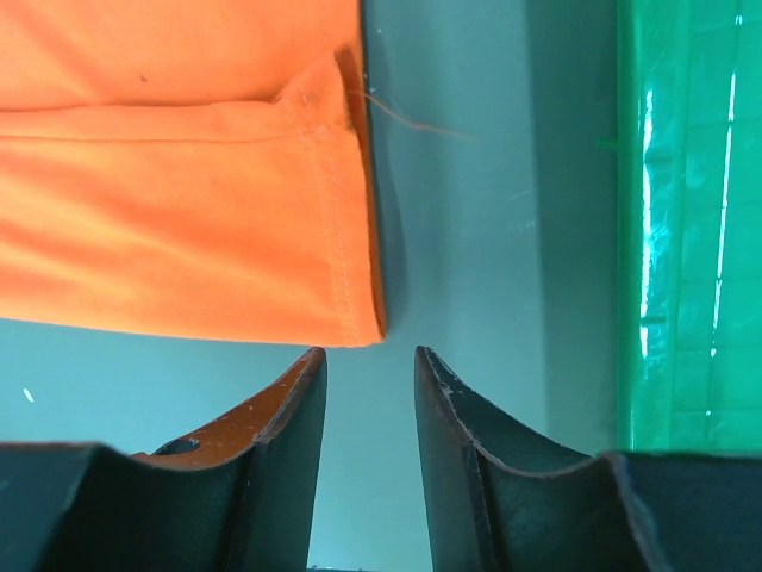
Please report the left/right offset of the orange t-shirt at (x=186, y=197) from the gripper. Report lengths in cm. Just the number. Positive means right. -7.4
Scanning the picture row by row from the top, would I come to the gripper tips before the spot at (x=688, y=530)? yes
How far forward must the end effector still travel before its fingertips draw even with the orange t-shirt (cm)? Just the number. 6.8
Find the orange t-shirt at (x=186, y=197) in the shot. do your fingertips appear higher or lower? lower
